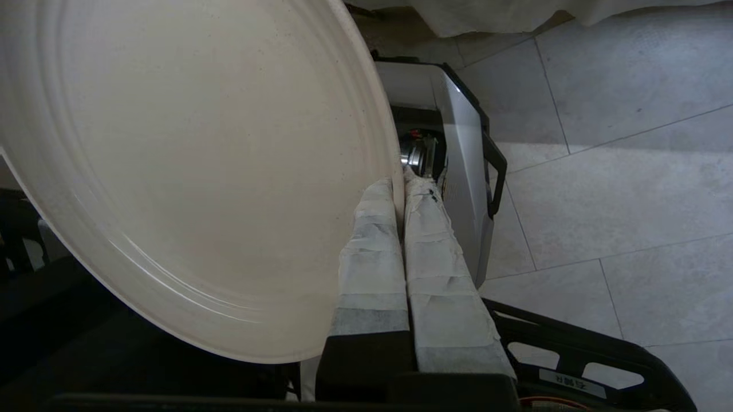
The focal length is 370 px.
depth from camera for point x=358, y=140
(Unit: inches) Approx. 5.4in
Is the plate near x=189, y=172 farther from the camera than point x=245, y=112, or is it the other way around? The plate near x=189, y=172
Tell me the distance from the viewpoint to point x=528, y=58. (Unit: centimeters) Approx. 95.2cm
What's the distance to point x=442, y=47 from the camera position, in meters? Approx. 1.013m
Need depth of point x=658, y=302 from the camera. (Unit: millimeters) Approx. 1068mm
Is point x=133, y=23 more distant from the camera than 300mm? Nope
